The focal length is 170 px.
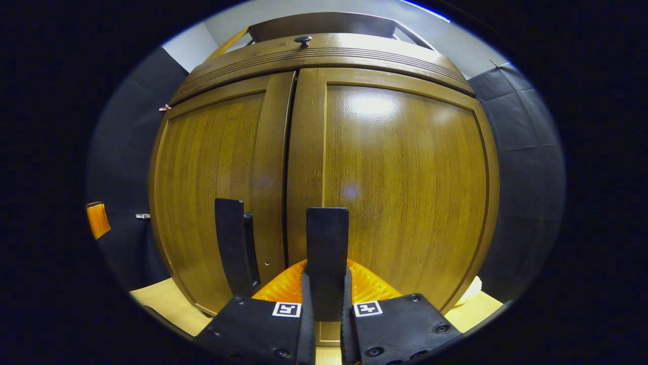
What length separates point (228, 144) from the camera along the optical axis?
0.526ft

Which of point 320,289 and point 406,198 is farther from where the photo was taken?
point 406,198

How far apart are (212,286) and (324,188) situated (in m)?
0.242

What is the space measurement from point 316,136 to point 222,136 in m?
0.118

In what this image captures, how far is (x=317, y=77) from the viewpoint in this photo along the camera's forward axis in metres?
0.151

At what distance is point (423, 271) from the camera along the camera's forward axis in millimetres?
140

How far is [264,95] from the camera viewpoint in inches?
6.28

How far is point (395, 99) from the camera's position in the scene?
0.147 m

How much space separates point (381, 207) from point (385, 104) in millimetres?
125

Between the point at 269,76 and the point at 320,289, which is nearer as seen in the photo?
the point at 320,289

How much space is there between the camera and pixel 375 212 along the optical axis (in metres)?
0.146

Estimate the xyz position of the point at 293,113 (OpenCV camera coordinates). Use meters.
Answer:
(-0.032, -0.086, 0.152)

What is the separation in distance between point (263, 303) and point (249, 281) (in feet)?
0.208

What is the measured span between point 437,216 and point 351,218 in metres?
0.095

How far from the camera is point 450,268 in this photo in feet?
0.447

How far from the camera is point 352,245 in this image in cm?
14.7

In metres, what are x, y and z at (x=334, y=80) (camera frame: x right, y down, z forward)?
(0.011, -0.138, 0.150)

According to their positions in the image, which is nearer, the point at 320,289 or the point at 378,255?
the point at 320,289

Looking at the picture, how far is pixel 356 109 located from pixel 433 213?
147mm

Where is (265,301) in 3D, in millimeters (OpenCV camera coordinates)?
(-33, 72, 64)

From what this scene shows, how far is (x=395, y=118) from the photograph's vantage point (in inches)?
5.79
